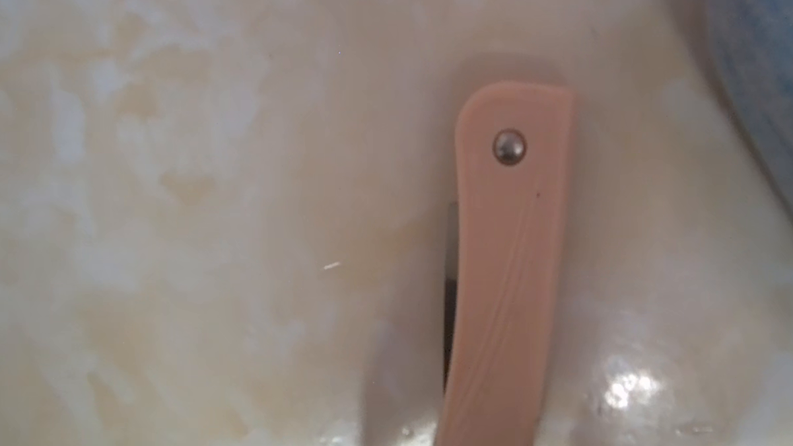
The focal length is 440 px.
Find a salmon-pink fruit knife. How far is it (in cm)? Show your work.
Pixel: (515, 125)
Endpoints: (454, 324), (550, 333)
Apparent size = sqrt((550 - 454)^2 + (333 - 324)^2) = 96 px
True size ≈ 2.0 cm
Depth = focal length * true size / apparent size = 440 * 2.0 / 96 = 9.2 cm
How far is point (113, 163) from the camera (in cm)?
9.6
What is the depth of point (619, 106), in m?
0.087
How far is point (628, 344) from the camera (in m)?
0.097
